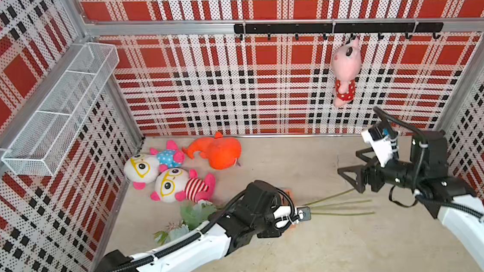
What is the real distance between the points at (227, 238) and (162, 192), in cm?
49.6
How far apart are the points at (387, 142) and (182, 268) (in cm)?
47.9
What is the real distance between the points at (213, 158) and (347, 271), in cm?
57.8
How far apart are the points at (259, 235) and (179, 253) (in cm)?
30.6
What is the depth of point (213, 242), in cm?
56.4
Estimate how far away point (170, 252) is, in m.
0.495
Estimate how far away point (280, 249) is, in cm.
94.0
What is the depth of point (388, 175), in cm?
69.3
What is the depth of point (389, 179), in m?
0.695
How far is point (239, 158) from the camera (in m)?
1.140
